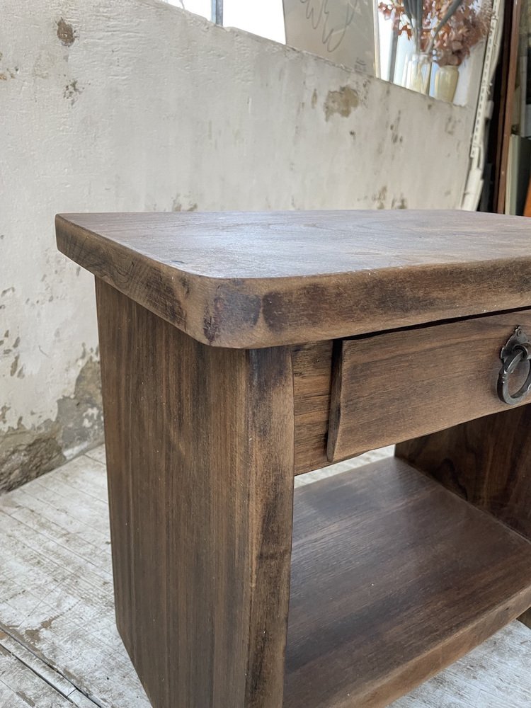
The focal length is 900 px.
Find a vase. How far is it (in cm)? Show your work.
Position in the image: (418, 73)
Endpoints: (418, 92), (419, 53)
Apparent size = √((419 − 418)² + (92 − 53)²) = 39 px
True size ≈ 18.0 cm
Distance = focal length × true size / apparent size = 900 × 18.0 / 39 = 415.4 cm
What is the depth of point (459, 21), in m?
4.061
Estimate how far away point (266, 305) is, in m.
1.429
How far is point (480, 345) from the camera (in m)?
1.654
